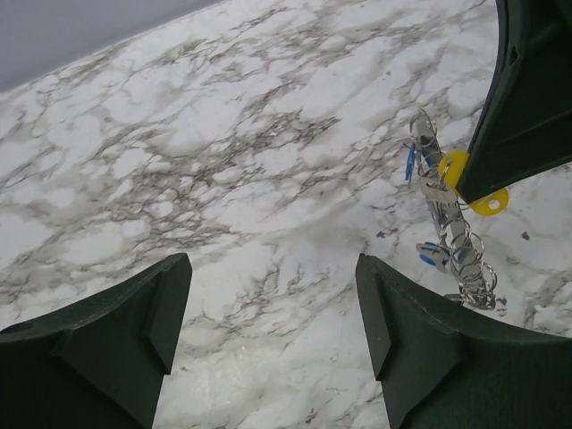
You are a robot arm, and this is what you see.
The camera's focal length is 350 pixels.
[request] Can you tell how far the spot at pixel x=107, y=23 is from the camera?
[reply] Maybe 22.6 inches.
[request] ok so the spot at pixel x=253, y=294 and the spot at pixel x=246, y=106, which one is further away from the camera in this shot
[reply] Looks like the spot at pixel x=246, y=106.
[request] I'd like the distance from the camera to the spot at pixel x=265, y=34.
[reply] I'd estimate 21.9 inches.
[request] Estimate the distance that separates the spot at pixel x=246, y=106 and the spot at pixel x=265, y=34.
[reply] It's about 5.9 inches.
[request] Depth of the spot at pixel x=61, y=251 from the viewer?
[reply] I'd estimate 17.2 inches.
